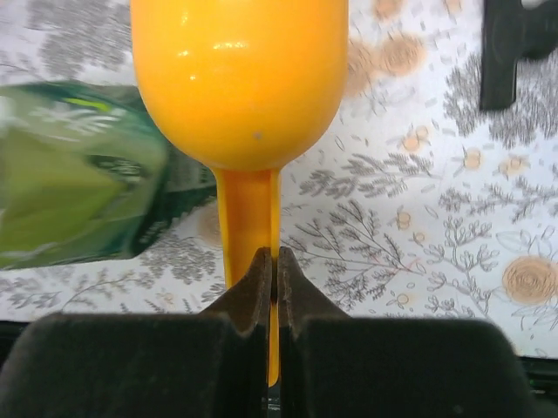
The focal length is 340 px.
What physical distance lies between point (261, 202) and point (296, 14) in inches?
2.55

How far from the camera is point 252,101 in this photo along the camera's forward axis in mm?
87

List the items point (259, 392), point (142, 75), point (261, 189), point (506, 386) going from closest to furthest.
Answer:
point (506, 386) → point (259, 392) → point (142, 75) → point (261, 189)

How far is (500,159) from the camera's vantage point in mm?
257

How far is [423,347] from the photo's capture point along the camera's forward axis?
0.033 m

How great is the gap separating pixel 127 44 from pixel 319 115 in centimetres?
28.5

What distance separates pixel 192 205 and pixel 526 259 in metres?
0.262

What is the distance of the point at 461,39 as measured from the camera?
25.0cm

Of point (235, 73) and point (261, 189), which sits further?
point (261, 189)

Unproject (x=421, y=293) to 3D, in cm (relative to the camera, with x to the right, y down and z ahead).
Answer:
(11.9, 6.8, 28.5)

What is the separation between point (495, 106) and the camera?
247 millimetres

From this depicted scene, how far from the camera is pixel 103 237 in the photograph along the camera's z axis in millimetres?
161

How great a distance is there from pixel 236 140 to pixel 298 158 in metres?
0.199

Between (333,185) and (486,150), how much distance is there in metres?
0.118

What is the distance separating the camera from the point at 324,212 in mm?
292

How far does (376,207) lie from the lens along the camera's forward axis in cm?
28.2

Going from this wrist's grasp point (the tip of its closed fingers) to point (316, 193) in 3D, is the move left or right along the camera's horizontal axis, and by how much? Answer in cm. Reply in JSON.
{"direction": "right", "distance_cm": 3.3}

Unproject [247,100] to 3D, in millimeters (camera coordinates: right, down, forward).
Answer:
(-8, -28, 87)

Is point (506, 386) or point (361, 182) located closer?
point (506, 386)

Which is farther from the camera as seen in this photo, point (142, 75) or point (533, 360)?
point (533, 360)

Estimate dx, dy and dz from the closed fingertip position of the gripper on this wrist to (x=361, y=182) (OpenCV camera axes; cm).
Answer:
(6.9, -4.4, 13.3)

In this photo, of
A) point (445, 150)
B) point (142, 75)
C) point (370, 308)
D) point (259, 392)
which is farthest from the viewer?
point (370, 308)

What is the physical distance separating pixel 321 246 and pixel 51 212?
0.213m

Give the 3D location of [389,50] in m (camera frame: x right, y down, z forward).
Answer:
(0.085, -0.125, 0.262)

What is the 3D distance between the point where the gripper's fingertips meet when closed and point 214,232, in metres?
0.178

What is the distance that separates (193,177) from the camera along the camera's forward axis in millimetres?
239

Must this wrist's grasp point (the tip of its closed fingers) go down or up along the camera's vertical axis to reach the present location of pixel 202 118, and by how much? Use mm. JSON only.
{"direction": "up", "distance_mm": 44}
